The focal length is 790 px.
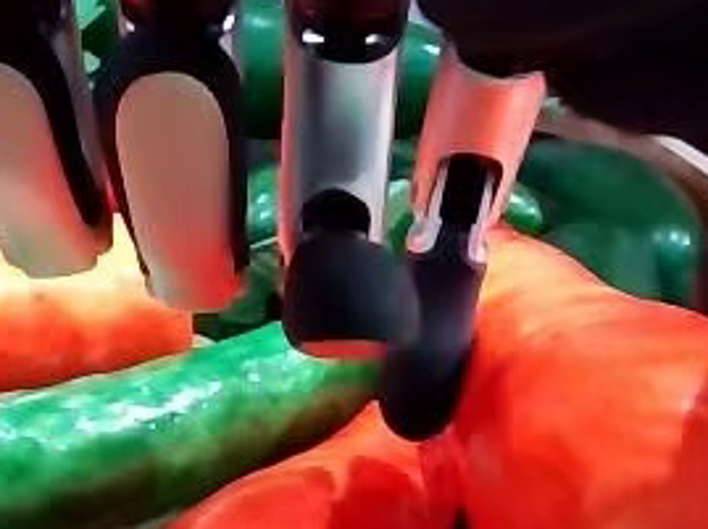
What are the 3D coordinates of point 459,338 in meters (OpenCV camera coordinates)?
(0.015, 0.011, 0.115)

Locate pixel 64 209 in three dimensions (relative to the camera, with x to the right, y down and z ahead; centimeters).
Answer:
(-3.5, -0.7, 9.4)

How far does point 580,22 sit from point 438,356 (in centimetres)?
6.2

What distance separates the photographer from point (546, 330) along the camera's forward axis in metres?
0.116

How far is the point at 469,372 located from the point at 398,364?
11mm

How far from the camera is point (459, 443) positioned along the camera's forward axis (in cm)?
12.3

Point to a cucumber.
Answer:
(1, 485)

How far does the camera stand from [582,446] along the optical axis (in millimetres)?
98

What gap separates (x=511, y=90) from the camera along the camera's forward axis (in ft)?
0.341

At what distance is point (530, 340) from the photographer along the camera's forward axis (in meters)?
0.115

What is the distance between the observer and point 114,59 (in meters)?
0.087

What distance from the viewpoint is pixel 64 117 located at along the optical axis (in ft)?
0.288

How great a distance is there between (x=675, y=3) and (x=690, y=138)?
27 millimetres

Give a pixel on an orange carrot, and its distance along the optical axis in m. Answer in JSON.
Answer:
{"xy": [659, 448], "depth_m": 0.093}

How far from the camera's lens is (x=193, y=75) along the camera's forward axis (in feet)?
0.281
